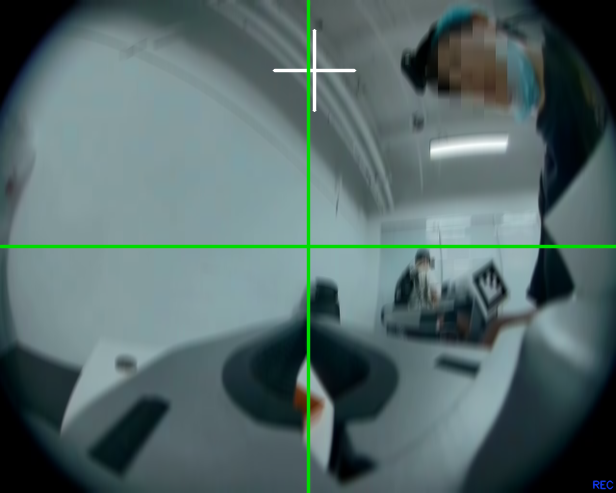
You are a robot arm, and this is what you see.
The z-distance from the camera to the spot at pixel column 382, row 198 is 241 cm.
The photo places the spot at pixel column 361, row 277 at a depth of 240 cm.
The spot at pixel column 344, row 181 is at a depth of 214 cm.
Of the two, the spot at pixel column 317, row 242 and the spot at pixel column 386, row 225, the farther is the spot at pixel column 386, row 225.
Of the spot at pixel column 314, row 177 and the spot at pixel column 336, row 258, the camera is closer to the spot at pixel column 314, row 177.
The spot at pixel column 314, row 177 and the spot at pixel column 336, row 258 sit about 97 cm from each other.
